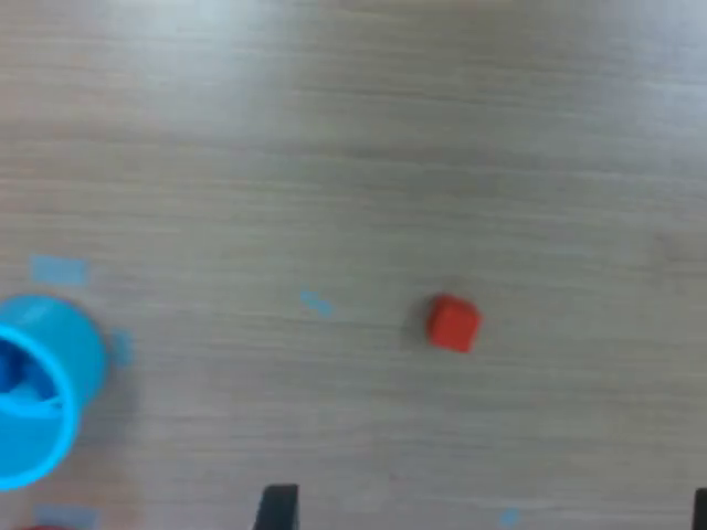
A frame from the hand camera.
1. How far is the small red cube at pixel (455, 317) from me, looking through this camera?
40.7 cm
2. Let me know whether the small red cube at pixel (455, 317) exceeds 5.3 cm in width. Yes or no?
no
